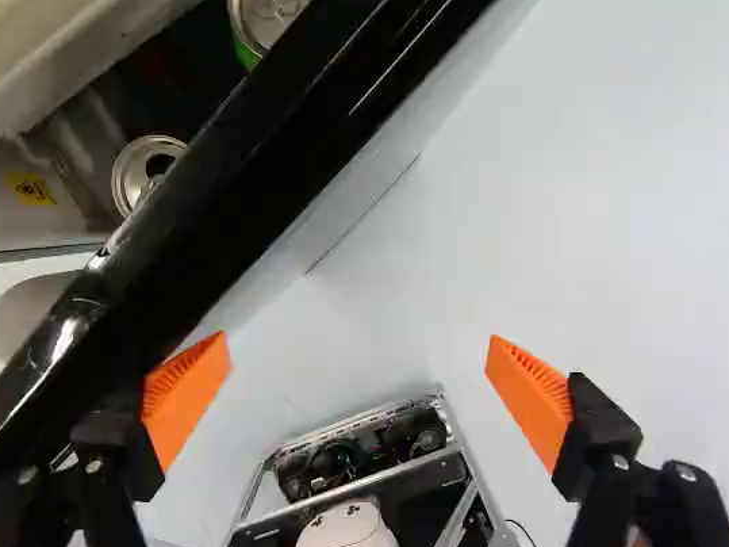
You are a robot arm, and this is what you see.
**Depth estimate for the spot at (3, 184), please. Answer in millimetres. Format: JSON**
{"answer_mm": 227}

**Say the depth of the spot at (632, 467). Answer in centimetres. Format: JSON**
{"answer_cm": 10.6}

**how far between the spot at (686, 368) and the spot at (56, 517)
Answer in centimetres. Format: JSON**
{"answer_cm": 139.0}

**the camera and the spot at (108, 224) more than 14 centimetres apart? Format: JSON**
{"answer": true}

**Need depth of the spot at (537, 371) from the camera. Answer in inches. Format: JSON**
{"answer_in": 5.8}

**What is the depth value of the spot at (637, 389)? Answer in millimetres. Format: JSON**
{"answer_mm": 972}

